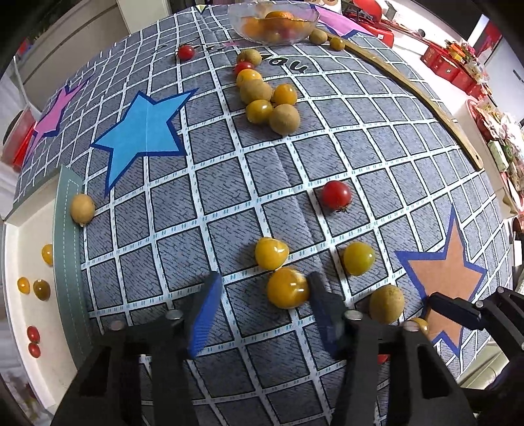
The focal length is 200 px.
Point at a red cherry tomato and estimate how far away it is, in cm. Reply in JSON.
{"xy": [335, 191], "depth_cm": 12.5}
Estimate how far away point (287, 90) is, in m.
0.145
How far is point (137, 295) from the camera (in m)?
0.120
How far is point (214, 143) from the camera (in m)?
0.150
